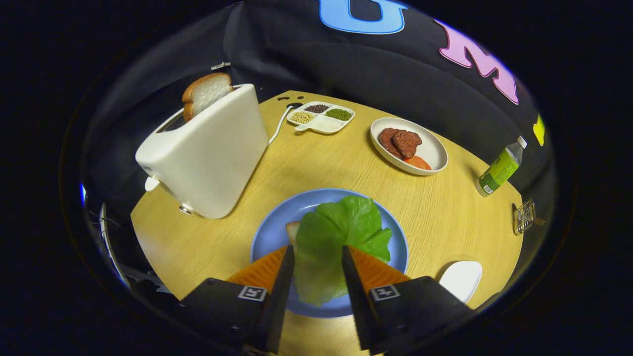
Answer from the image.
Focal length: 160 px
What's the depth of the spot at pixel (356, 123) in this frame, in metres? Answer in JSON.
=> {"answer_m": 0.403}
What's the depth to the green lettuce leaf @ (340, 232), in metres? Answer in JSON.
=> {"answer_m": 0.162}
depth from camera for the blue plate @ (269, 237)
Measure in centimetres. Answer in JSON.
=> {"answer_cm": 19.0}
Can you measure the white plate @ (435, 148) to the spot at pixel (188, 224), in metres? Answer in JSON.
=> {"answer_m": 0.578}
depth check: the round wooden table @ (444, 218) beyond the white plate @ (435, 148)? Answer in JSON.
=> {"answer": false}
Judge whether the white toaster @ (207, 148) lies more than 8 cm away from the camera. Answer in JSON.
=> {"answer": true}
